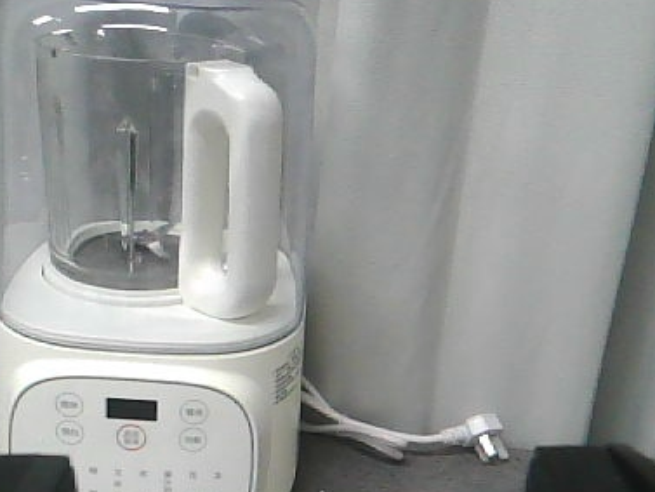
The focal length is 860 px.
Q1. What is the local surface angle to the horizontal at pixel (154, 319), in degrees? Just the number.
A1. 11

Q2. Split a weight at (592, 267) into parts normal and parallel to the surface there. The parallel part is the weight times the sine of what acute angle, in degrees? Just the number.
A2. 87

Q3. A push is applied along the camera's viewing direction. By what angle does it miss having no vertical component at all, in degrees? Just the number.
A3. 21

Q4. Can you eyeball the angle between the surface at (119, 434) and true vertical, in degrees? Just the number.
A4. 2

